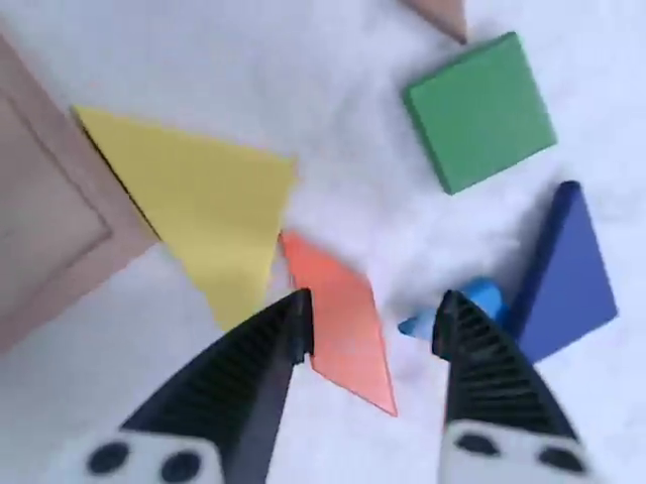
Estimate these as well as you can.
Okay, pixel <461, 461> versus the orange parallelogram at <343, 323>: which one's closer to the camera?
Should be pixel <461, 461>.
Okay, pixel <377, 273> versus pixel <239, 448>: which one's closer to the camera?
Should be pixel <239, 448>.
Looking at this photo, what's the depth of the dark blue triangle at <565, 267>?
About 142 mm.
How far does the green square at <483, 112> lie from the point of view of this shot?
133 mm.
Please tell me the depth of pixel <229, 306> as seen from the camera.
About 152 mm.
